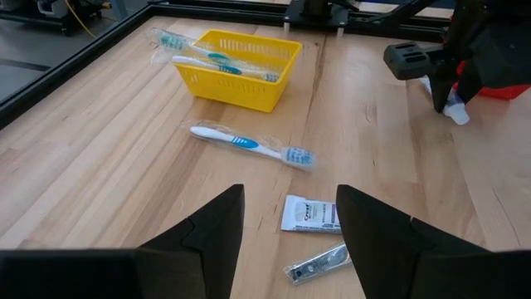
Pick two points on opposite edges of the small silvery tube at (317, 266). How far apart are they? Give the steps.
True size ~ 1.6 cm
Opposite edges: (313, 256), (321, 274)
Size in pixels = sqrt((321 - 313)**2 + (274 - 256)**2) = 20 px
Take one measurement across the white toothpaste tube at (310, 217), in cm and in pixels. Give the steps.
True size ~ 3.0 cm
Opposite edges: (310, 231), (312, 200)
Size in pixels = sqrt((312 - 310)**2 + (231 - 200)**2) = 31 px
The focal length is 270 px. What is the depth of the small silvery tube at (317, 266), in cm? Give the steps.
Distance = focal length * true size / size in pixels = 270 * 1.6 / 20 = 21.6 cm
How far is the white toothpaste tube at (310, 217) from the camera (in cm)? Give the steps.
Distance = focal length * true size / size in pixels = 270 * 3.0 / 31 = 26.1 cm
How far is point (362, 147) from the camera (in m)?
0.32
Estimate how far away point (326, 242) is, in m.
0.24
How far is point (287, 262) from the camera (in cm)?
23.1
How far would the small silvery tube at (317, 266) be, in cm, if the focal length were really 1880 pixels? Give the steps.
Distance = focal length * true size / size in pixels = 1880 * 1.6 / 20 = 150.4 cm
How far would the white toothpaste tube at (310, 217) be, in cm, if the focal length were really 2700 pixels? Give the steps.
Distance = focal length * true size / size in pixels = 2700 * 3.0 / 31 = 261.3 cm
